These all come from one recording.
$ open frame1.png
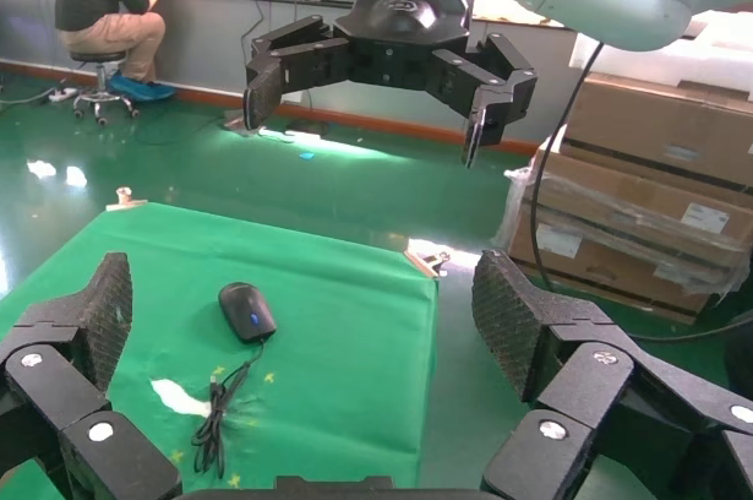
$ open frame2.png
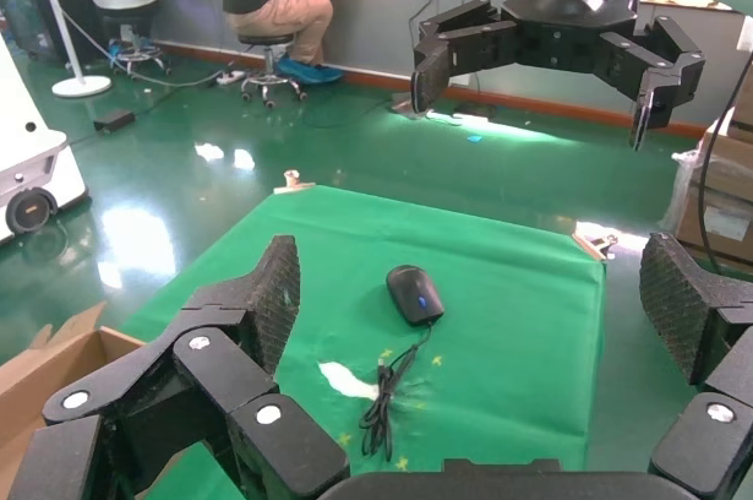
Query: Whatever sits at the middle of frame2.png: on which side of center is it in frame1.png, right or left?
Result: Left
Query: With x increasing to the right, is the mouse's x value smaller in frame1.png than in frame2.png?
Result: Yes
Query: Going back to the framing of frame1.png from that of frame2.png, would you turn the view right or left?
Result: Right
